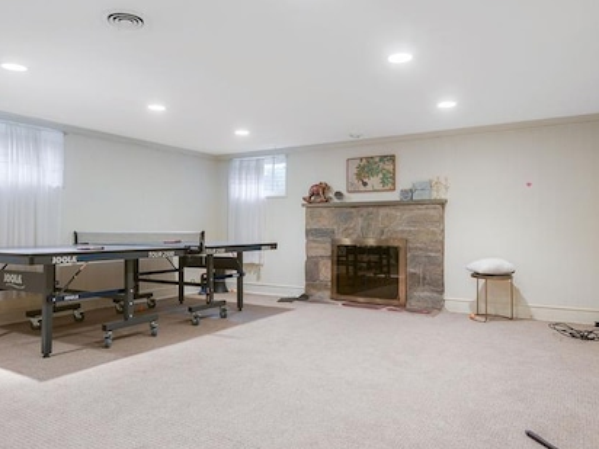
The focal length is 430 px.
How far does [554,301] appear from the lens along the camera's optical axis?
4752mm

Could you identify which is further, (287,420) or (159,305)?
(159,305)

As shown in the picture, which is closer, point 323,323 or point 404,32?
point 404,32

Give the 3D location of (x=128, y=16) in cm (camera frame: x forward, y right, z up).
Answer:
(247, -98, 119)

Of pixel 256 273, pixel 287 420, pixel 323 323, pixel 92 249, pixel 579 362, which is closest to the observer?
pixel 287 420

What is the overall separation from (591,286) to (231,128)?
4.44m

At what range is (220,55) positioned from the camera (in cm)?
307

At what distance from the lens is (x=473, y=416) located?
2237 millimetres

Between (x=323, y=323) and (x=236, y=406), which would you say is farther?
(x=323, y=323)

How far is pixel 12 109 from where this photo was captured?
436 cm

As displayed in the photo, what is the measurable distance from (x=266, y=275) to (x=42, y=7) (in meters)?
4.95

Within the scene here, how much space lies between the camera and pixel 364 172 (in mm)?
6002

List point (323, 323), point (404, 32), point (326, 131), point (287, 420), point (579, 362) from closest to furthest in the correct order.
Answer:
point (287, 420) < point (404, 32) < point (579, 362) < point (323, 323) < point (326, 131)

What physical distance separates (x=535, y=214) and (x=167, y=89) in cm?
413

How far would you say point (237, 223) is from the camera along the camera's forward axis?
7.01m

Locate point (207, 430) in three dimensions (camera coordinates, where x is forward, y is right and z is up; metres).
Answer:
(2.07, -0.45, -1.02)

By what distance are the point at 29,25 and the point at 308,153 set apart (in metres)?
4.27

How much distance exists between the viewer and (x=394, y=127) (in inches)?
203

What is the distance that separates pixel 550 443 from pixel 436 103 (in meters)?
3.16

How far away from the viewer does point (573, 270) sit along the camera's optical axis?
183 inches

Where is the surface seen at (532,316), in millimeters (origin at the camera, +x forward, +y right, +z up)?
(4837, 2658, -1048)

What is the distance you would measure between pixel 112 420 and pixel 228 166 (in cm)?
543

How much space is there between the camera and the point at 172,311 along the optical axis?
482 cm
